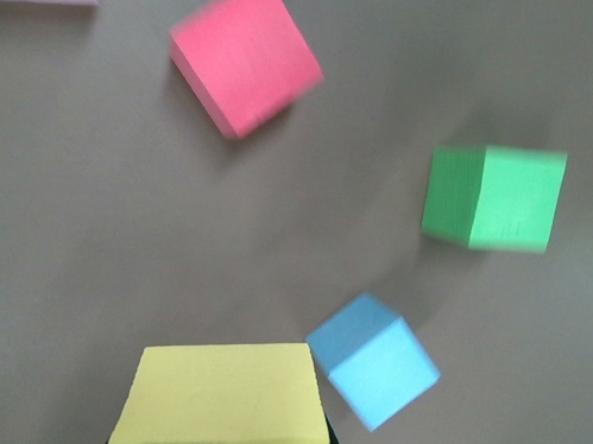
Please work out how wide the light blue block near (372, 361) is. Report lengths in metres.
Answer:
0.064 m.
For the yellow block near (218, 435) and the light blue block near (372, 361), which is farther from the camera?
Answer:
The light blue block.
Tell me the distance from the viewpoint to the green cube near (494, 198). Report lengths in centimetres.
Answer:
29.3 cm.
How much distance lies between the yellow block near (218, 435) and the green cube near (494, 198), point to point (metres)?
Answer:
0.253 m.
